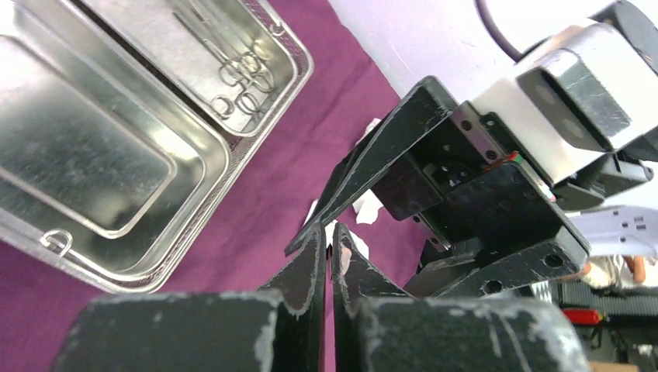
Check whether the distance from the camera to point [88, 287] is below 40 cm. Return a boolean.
true
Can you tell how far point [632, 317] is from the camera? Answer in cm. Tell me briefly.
Looking through the camera, point [632, 317] is about 317.9 cm away.
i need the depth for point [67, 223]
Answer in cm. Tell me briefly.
Looking through the camera, point [67, 223] is about 26.9 cm away.
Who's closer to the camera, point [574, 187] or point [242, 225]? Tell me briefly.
Out of point [574, 187] and point [242, 225], closest to the camera is point [574, 187].
